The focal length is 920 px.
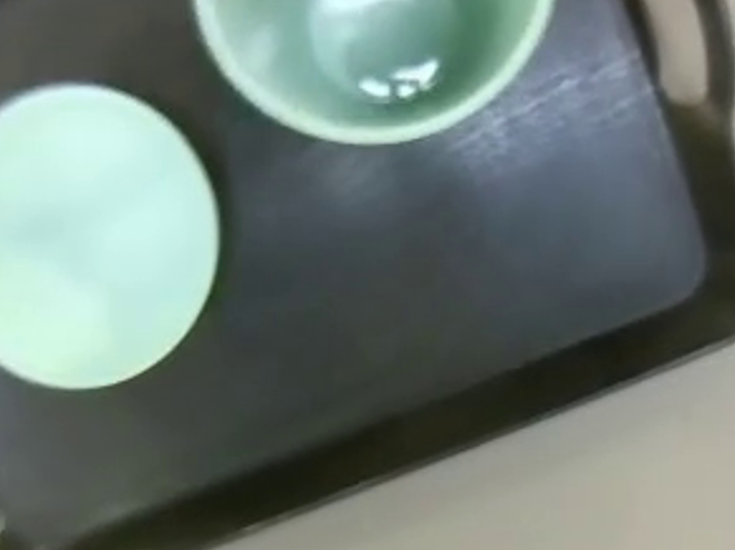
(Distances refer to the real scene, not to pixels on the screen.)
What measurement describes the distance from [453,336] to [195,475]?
5.13 inches

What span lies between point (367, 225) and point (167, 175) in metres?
0.087

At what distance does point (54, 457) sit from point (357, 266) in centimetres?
16.0

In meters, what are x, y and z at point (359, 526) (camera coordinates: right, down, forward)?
(-0.005, 0.117, 0.417)

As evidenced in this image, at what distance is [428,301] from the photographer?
0.399 metres

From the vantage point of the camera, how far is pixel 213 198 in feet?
1.247

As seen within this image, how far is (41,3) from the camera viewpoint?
0.361 meters

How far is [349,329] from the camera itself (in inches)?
15.65

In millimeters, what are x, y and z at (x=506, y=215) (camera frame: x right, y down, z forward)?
(60, -26, 396)

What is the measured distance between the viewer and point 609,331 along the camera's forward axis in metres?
0.405

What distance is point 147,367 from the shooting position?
1.243 feet

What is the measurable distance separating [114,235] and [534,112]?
18.4 cm

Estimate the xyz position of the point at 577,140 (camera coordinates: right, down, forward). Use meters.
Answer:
(0.091, -0.061, 0.394)

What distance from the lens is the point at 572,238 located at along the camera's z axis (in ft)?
1.312

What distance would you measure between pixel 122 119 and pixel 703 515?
0.337 m

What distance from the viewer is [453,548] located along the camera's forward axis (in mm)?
424

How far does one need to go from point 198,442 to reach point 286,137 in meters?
0.138

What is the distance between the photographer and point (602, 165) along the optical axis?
39.6cm
